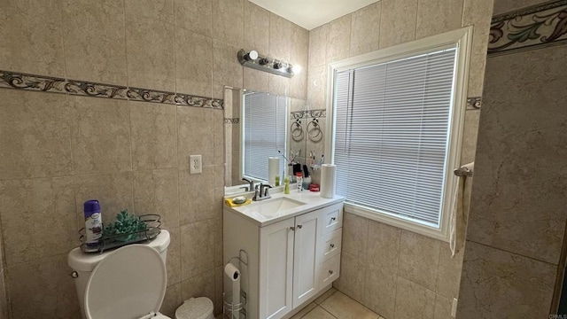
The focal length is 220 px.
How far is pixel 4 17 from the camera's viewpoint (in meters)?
1.02

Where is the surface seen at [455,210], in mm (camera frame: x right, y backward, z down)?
(806, -1042, 238)

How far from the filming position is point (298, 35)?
2.24m

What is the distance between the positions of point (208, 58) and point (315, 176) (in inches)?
58.5

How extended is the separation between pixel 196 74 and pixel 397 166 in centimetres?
170

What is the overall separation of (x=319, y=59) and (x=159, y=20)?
144 centimetres

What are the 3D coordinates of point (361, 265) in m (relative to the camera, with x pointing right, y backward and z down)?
(0.71, -2.04, 0.97)

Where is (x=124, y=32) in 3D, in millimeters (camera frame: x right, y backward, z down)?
(-933, -1307, -746)

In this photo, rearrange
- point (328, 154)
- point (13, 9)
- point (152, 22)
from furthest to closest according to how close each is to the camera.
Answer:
point (328, 154)
point (152, 22)
point (13, 9)

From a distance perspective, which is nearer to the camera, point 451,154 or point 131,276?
point 131,276

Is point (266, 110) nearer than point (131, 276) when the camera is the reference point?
No

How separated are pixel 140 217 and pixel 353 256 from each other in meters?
1.79

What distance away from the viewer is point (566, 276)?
1.30 feet

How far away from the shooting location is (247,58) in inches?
70.9

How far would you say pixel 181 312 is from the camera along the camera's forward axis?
5.06 ft

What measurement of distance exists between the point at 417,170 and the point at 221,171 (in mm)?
1537

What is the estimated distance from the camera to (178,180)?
62.4 inches

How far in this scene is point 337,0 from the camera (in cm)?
182

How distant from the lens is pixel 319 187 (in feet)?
7.56

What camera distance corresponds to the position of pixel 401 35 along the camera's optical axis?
5.61ft

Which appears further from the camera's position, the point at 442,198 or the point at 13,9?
the point at 442,198

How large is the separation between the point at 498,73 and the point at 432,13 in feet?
4.97

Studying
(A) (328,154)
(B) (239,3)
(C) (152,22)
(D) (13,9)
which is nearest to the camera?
(D) (13,9)
